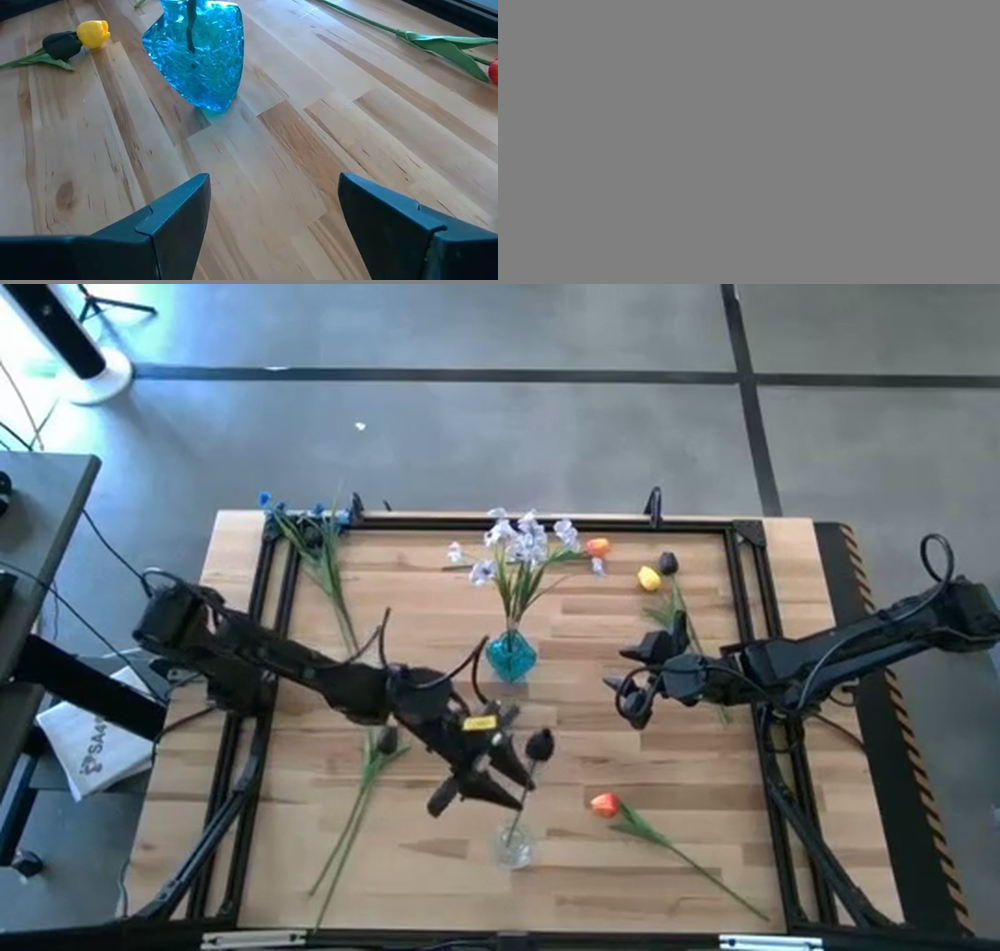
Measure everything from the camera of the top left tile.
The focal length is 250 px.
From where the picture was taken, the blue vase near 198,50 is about 0.21 m away.
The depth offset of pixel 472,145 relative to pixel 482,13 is -0.08 m.
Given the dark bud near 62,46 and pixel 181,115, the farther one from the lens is the dark bud near 62,46.
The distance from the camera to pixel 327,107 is 0.26 m.
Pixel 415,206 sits 0.07 m from the camera.
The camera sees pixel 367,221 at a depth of 0.08 m.
